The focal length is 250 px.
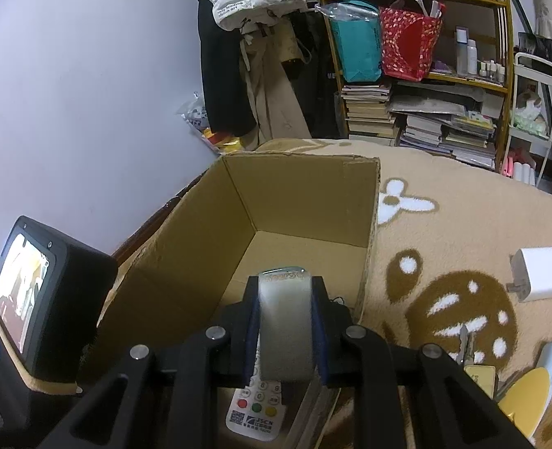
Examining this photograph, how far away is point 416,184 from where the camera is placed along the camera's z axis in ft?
0.99

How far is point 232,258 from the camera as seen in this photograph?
0.858 ft

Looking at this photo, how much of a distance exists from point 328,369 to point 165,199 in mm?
1215

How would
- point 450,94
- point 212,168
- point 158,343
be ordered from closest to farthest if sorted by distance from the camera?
point 158,343
point 212,168
point 450,94

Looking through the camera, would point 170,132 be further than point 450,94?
Yes

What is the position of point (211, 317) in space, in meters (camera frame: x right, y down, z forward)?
(-0.066, 0.095, 0.241)

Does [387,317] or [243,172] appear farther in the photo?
[243,172]

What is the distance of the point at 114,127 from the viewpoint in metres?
0.83

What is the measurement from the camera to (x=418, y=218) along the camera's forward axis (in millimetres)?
258

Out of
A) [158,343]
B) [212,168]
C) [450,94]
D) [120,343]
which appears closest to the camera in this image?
[120,343]

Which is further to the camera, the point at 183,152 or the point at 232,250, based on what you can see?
the point at 183,152

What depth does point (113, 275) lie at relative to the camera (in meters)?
0.09

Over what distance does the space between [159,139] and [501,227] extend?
117.9 centimetres

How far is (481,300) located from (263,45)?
3.272 ft

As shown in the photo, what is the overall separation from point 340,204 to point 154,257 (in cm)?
15.7

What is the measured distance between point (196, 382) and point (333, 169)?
0.17 m

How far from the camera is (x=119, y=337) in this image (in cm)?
14.2

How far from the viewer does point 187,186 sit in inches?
47.56

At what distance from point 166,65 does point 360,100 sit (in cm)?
84.1

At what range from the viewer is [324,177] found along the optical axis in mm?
201

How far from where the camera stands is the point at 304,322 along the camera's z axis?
0.09m

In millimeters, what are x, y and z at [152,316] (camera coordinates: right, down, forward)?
(-96, 72, 172)

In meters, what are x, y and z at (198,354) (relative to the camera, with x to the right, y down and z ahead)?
(-0.023, 0.039, 0.066)
